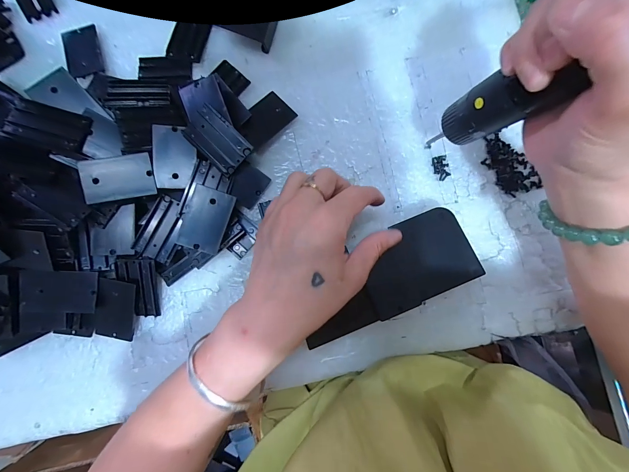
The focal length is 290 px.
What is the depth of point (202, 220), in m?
0.252
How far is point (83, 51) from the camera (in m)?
0.290
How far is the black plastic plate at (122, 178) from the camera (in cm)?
24.6
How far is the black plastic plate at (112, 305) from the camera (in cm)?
26.1
